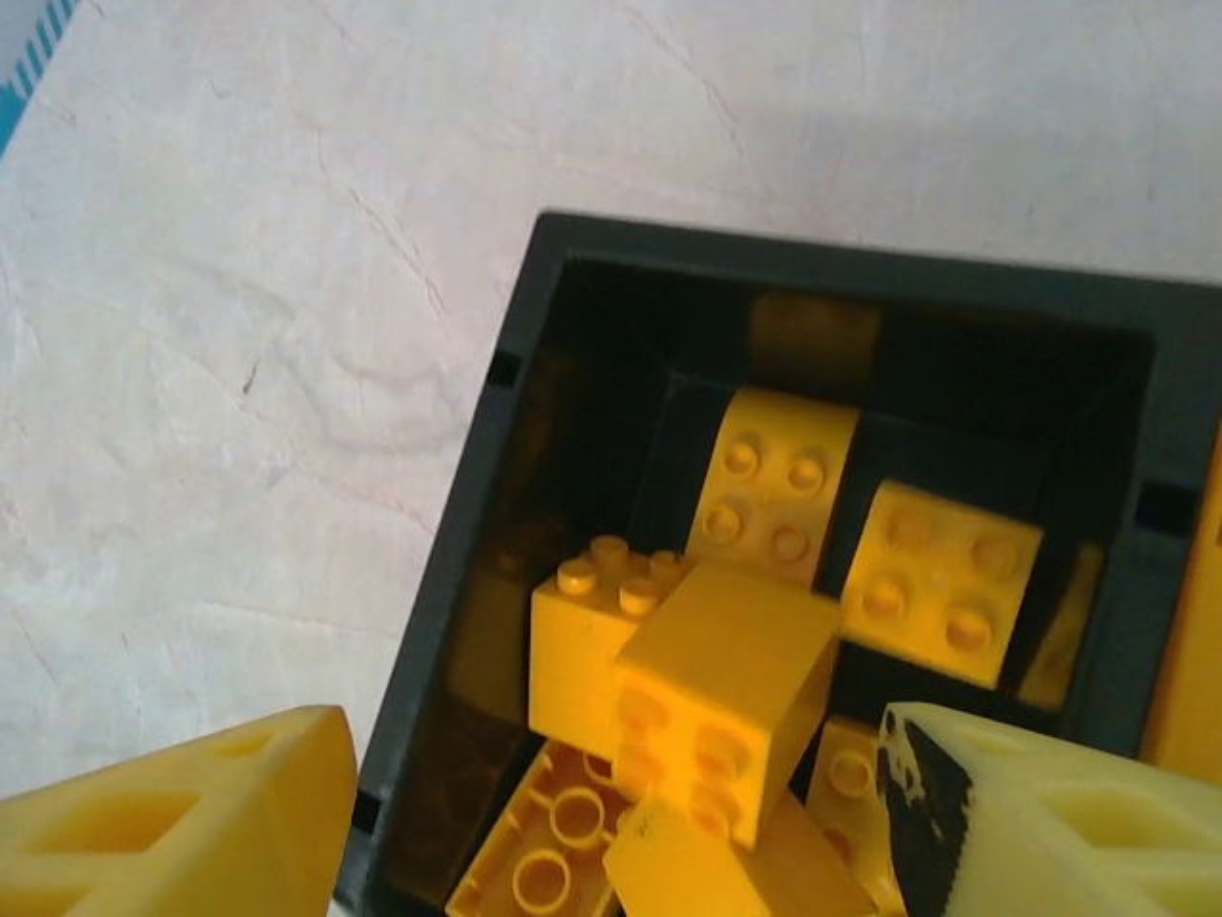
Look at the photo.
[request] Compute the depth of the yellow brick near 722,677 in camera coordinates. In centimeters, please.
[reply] The camera is 13.9 centimeters from the yellow brick near 722,677.
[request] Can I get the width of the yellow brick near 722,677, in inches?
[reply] Approximately 1.7 inches.
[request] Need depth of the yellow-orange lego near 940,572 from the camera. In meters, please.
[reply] Close to 0.150 meters.
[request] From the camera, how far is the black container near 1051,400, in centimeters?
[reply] I'd say 14.9 centimeters.
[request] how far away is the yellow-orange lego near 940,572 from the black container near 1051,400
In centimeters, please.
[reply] ~4.1 centimeters
